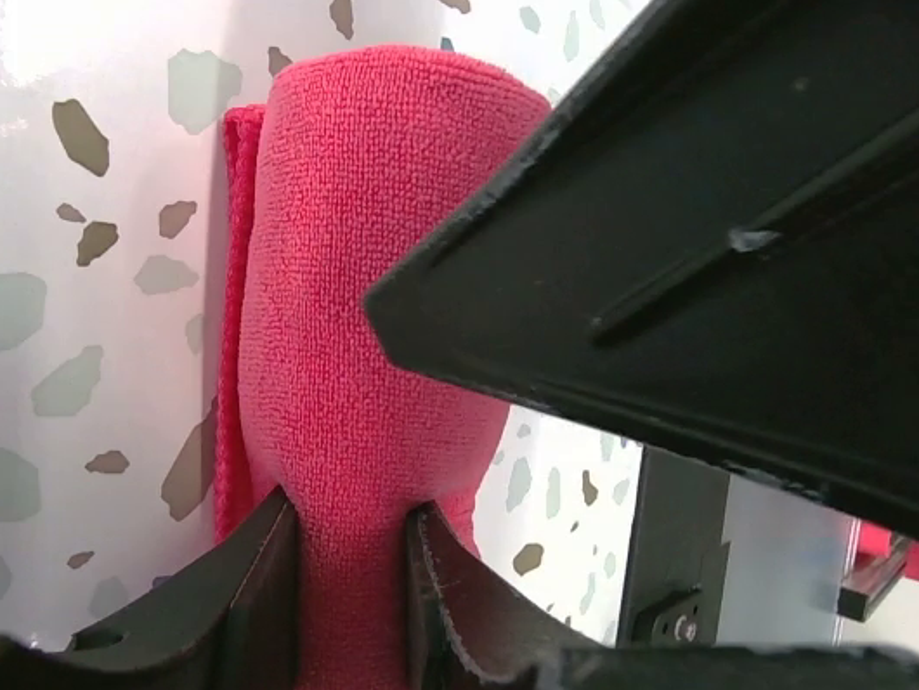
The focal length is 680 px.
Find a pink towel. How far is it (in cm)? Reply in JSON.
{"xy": [368, 143], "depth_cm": 11.0}
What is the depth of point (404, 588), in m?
0.130
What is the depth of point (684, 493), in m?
0.353
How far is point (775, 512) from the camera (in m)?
0.477
